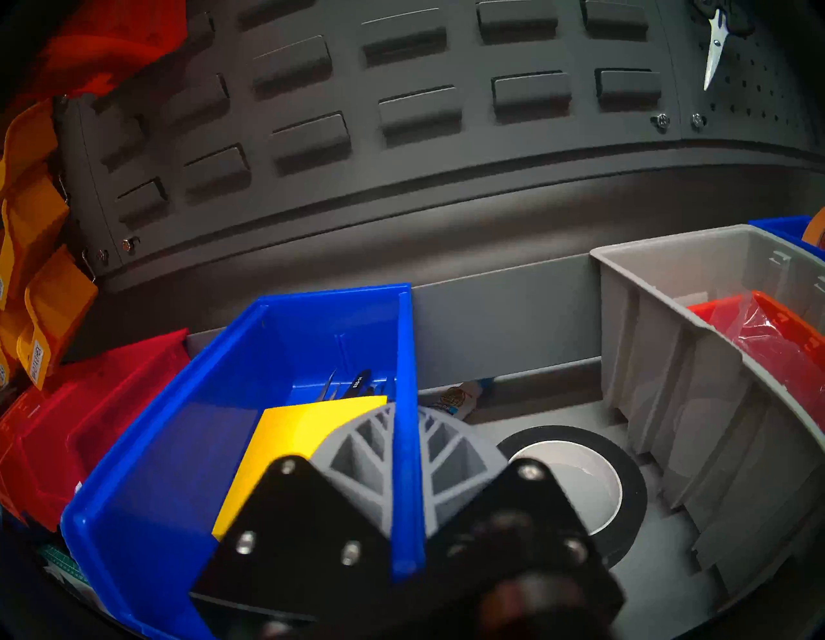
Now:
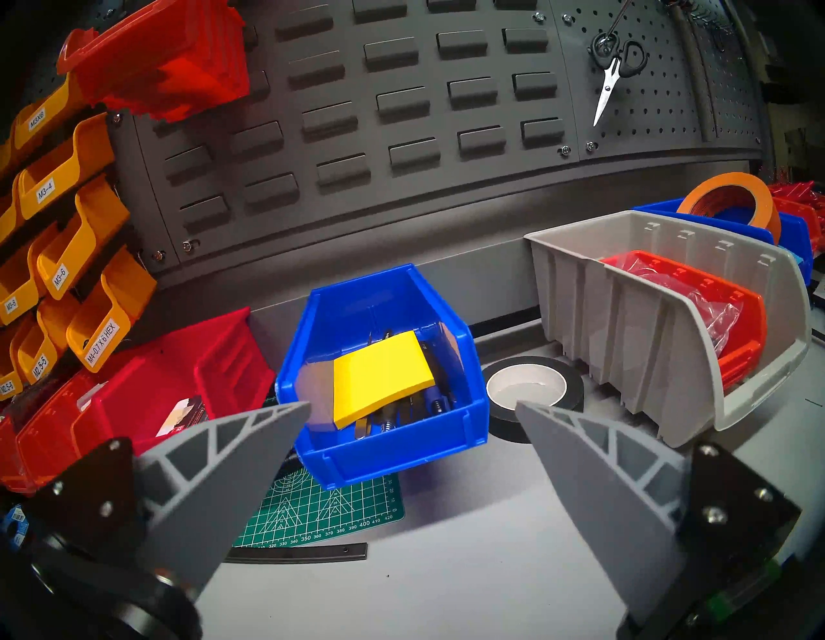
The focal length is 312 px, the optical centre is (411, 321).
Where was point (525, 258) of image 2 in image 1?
[592, 285]
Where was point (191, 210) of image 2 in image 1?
[128, 200]
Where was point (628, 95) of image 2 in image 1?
[738, 62]
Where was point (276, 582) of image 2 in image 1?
out of view
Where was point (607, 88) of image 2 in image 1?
[717, 43]
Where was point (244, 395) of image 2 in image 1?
hidden
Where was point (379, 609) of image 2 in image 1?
out of view
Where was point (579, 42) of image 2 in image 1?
out of view
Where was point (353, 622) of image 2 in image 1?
out of view
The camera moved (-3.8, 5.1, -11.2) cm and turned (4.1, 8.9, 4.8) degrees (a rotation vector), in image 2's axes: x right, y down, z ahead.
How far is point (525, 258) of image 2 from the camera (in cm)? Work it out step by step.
Same point in image 1: (592, 285)
Lens distortion: small
With the camera's turn undone = (592, 285) rotated by (-4.1, -8.9, -4.8) degrees = (529, 297)
Parallax in y = 297 − 258 = 39 px
Pixels from centre = 297 − 321 = -24 px
Depth = (focal length × move down − pixels from centre × move ahead) ÷ parallax = (312 × 5.1 − (-24) × (-11.2)) ÷ 39 = (1591.2 − 268.8) ÷ 39 = 1322.4 ÷ 39 = 33.9 cm
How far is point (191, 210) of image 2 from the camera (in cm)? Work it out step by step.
Same point in image 1: (128, 200)
Lens distortion: too large to triangulate
Depth by eye ≈ 28.5 cm
